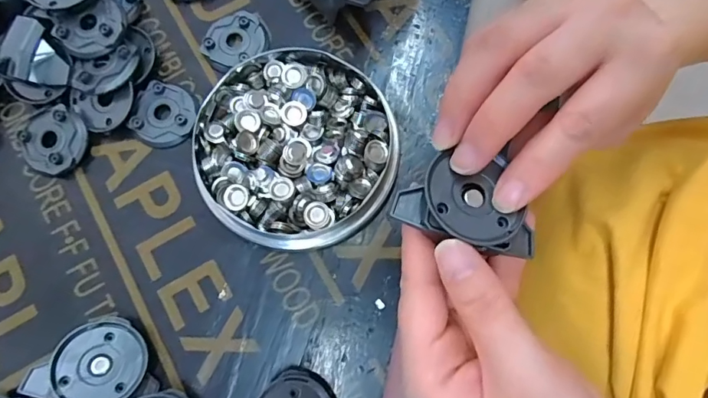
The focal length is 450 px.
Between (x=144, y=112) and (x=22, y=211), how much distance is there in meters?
0.092

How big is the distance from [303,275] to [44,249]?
0.153 meters

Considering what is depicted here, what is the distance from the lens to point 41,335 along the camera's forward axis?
0.258 metres

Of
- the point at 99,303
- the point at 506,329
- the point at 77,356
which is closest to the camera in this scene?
the point at 506,329

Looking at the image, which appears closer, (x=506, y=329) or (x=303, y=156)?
(x=506, y=329)

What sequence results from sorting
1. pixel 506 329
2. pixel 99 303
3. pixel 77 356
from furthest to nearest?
pixel 99 303
pixel 77 356
pixel 506 329

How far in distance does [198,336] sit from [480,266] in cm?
16.9

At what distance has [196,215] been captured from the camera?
0.897 ft

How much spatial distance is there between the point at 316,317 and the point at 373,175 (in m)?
0.087

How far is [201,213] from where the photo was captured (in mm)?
273

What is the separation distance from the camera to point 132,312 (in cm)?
26.1

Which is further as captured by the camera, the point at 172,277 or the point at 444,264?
the point at 172,277

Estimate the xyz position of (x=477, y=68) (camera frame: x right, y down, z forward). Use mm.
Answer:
(47, -49, 169)

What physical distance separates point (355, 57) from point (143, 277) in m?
0.186

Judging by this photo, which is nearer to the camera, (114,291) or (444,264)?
(444,264)

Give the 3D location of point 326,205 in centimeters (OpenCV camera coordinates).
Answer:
(-1.5, 0.3, 25.6)

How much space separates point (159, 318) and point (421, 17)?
24.7 cm

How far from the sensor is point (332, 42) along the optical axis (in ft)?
0.973

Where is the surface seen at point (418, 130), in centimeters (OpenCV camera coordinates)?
(4.0, -4.3, 28.1)

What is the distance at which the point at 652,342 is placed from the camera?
27.2 centimetres

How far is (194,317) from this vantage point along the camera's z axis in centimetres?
26.1

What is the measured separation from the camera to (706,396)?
9.61 inches

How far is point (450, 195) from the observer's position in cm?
18.1
